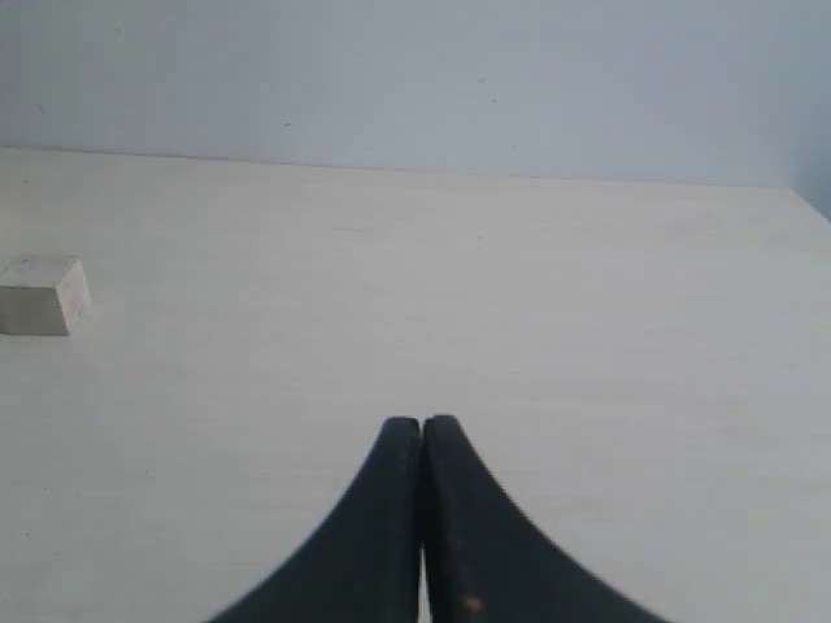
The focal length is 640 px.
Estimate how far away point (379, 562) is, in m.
0.072
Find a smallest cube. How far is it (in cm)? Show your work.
Pixel: (44, 295)
Opposite edges: (45, 256), (45, 335)
Span in the image = 335 - 256 = 79 px
True span ≈ 5.2 cm
Distance = focal length × true span / span in the image = 640 × 5.2 / 79 = 42.1 cm
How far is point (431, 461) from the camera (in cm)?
9.8
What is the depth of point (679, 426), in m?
0.388
